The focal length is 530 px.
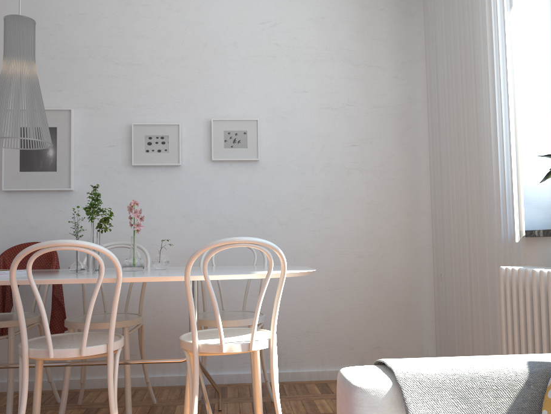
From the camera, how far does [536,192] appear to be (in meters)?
2.55

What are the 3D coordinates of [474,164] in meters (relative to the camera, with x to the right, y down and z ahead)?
(1.05, -0.22, 2.83)

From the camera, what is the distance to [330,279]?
3.54 meters

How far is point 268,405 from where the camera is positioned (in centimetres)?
294

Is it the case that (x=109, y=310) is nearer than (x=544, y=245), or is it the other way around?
(x=544, y=245)

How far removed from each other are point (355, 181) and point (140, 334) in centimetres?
169

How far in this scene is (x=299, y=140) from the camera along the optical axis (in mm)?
3582

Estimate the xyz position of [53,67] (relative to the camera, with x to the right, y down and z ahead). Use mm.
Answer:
(-1442, -908, 3467)

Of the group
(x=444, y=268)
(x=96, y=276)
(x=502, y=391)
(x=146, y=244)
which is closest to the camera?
(x=502, y=391)

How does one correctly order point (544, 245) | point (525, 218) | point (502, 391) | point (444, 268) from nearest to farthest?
point (502, 391) < point (544, 245) < point (525, 218) < point (444, 268)

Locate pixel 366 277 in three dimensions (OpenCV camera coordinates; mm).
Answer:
(603, 468, 3562)

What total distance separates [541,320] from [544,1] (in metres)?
1.57

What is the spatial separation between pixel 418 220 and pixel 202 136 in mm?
1550

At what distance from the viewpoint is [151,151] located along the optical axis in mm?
3445

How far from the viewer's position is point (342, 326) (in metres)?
3.53

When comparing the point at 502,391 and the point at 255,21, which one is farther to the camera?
the point at 255,21

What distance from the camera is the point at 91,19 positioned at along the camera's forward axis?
11.5 ft

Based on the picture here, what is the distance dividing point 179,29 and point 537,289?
2.68m

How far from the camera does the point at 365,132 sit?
3628mm

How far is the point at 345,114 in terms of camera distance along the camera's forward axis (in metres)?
3.62

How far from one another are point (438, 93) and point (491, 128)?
70 cm

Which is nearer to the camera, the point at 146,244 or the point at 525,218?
the point at 525,218

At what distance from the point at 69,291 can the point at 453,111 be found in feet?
8.48
